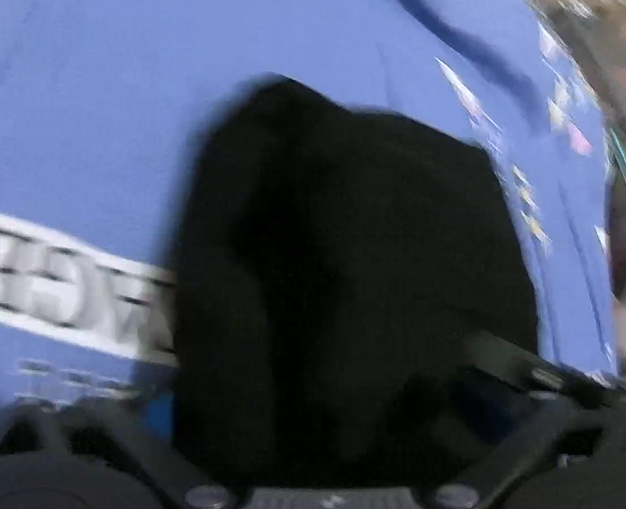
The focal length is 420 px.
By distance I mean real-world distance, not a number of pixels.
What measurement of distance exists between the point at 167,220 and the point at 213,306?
1.46 inches

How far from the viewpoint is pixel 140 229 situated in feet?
0.465

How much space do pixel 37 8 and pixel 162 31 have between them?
0.064 m

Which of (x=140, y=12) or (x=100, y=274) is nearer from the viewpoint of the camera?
(x=100, y=274)

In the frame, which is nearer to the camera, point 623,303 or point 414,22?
point 414,22

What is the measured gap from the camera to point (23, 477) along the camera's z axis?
0.174ft

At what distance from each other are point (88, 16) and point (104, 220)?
0.099 meters

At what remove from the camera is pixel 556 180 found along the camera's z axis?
25.80 inches

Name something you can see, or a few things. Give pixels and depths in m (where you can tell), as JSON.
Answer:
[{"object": "blue printed bedsheet", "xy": [152, 81], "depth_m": 0.160}, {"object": "black pants", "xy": [348, 268]}]

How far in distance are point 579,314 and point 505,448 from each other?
1.771ft

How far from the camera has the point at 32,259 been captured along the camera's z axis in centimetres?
11.1

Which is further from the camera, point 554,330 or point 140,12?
point 554,330

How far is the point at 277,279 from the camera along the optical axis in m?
0.160

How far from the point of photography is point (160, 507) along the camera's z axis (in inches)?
2.14

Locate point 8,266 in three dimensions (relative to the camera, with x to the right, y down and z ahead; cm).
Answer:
(-9.3, 0.3, 10.4)

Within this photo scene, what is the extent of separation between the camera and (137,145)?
147 millimetres

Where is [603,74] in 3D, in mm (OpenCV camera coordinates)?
(821, -526, 909)

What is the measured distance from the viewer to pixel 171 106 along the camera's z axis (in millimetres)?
163
